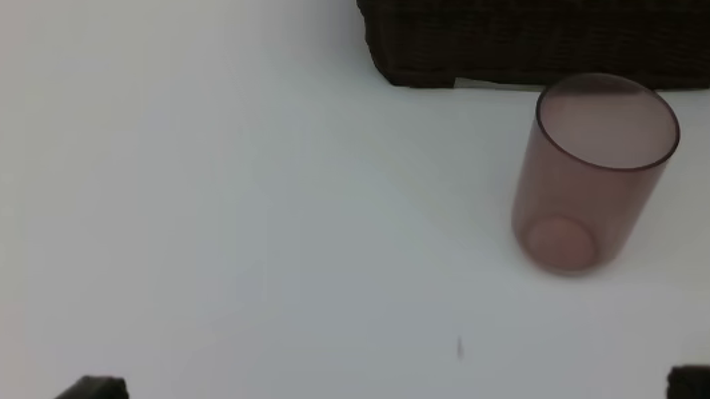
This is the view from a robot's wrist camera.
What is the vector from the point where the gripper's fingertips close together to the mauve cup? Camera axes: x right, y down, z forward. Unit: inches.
(4.6, -2.5, 11.8)
